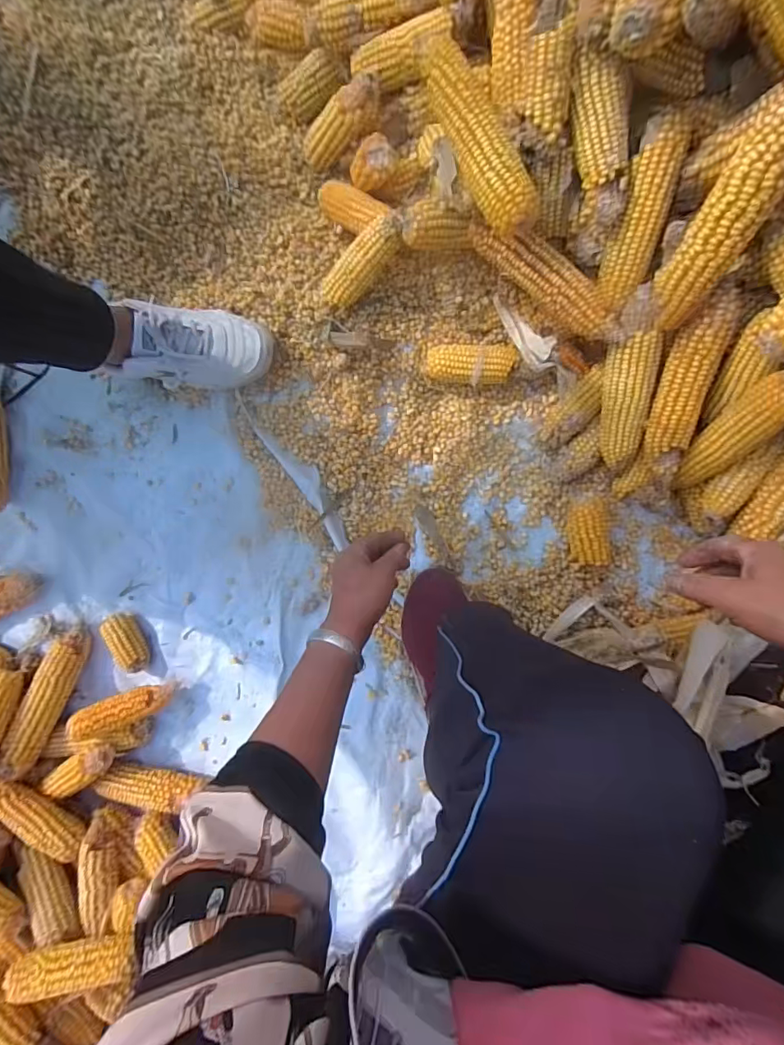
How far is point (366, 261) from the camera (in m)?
0.583
